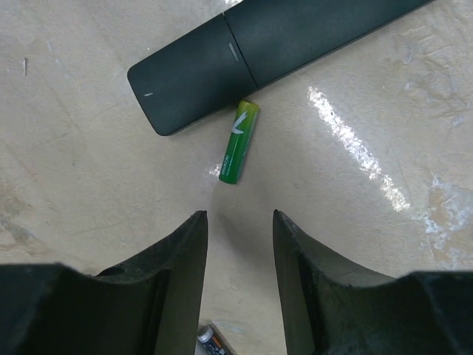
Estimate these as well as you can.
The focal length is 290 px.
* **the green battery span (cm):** 4.2
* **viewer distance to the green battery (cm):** 14.3
